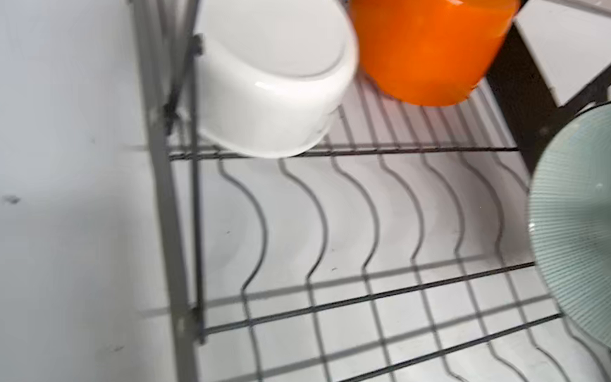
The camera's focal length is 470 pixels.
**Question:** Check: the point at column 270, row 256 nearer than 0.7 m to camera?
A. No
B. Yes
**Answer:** B. Yes

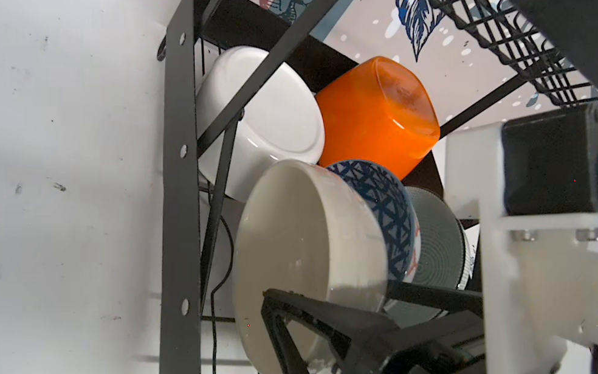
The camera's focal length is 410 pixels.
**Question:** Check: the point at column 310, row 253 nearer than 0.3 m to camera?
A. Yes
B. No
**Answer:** A. Yes

